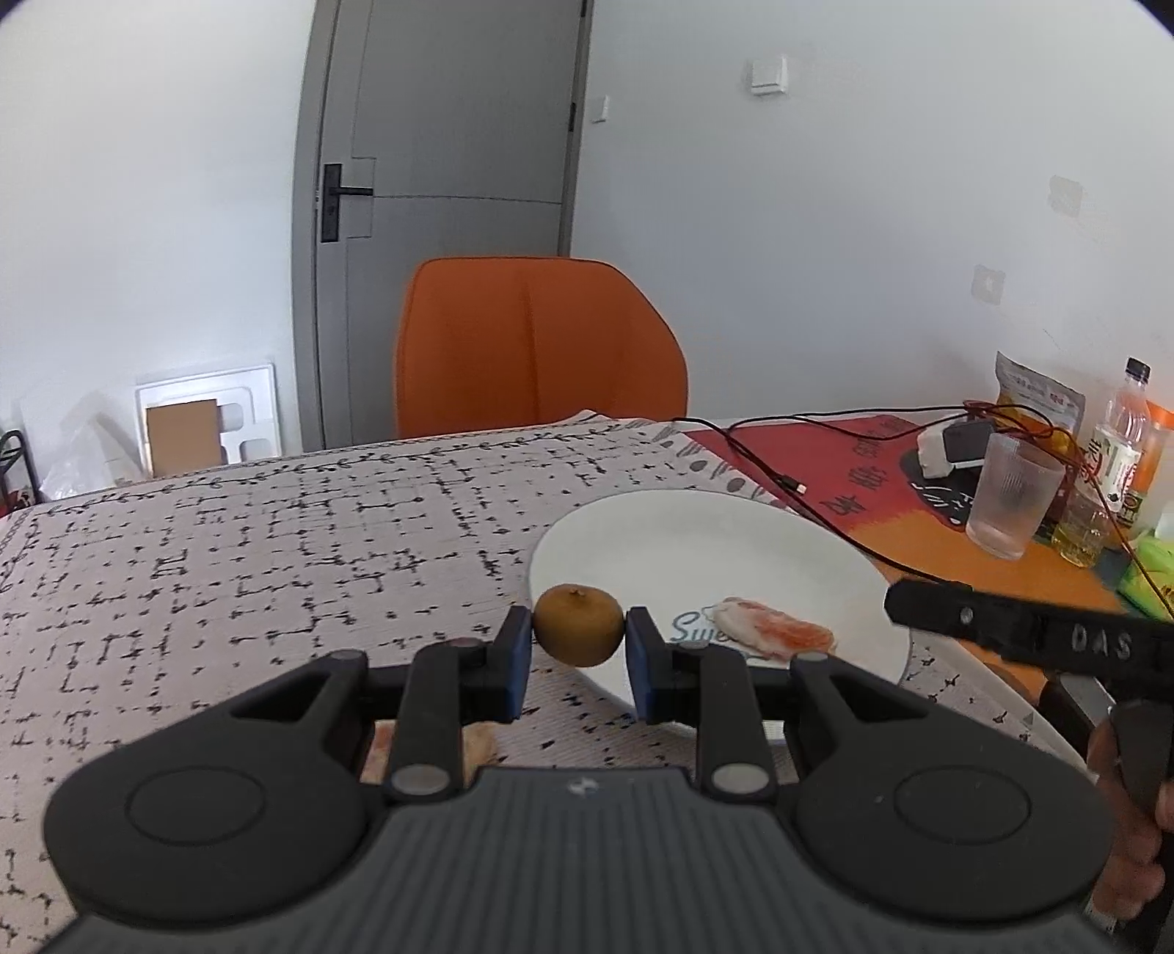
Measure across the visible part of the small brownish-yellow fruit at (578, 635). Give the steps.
True size ≈ 2.2 cm
Edges: (578, 584), (578, 667)
Apparent size = 667 − 584 = 83 px
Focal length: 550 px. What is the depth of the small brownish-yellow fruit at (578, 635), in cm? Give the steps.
Depth = focal length × true size ÷ apparent size = 550 × 2.2 ÷ 83 = 14.6 cm
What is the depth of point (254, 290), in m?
1.294
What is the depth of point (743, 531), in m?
0.347
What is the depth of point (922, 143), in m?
0.625
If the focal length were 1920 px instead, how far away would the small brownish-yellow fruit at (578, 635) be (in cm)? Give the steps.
Depth = focal length × true size ÷ apparent size = 1920 × 2.2 ÷ 83 = 50.9 cm
